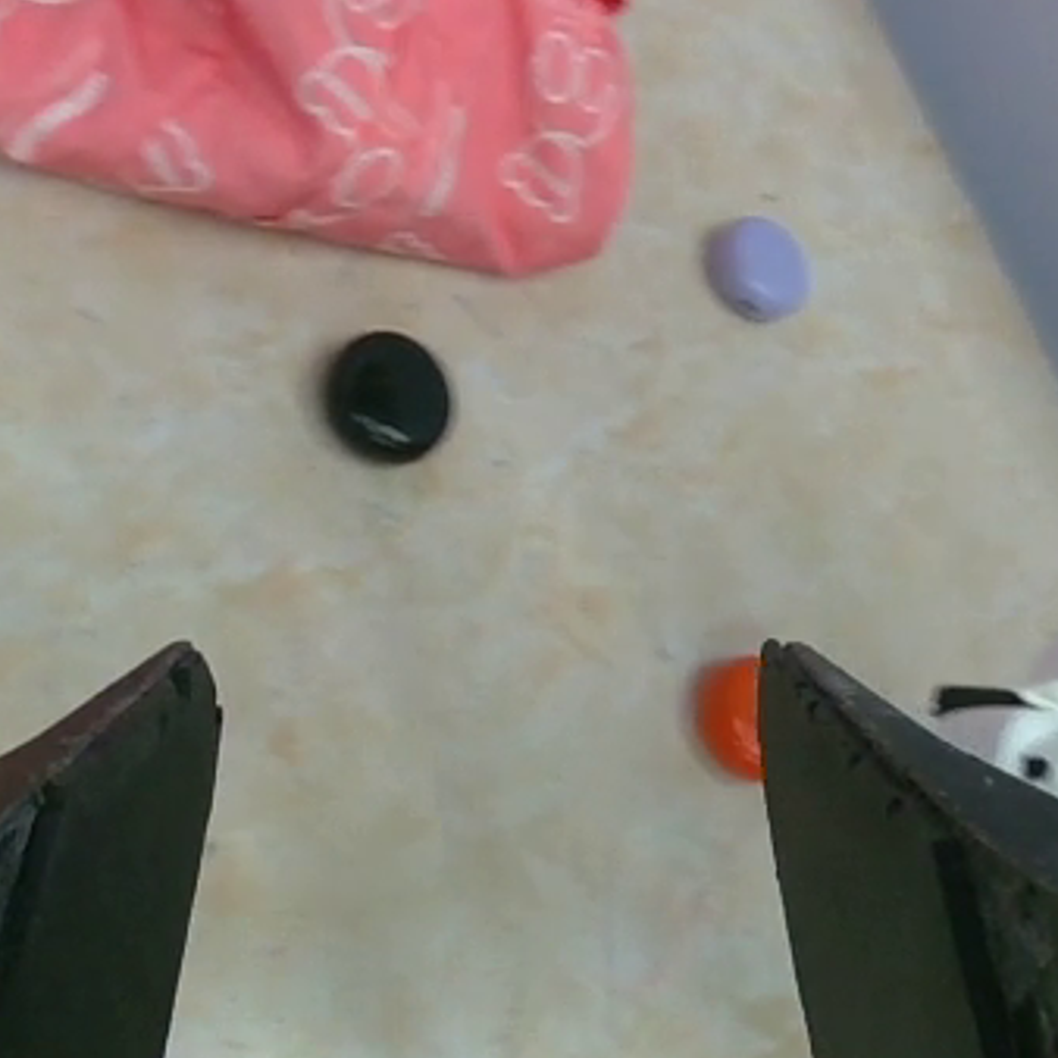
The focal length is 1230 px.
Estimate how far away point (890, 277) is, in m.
0.638
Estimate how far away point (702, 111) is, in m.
0.603
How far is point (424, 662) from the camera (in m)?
0.423
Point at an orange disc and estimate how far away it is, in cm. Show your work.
Pixel: (727, 690)
Opposite edges: (726, 662), (730, 771)
Span in pixels = sqrt((730 - 726)^2 + (771 - 662)^2) = 109 px
Actual span ≈ 4.2 cm
Depth = focal length * actual span / span in pixels = 1230 * 4.2 / 109 = 47.4 cm
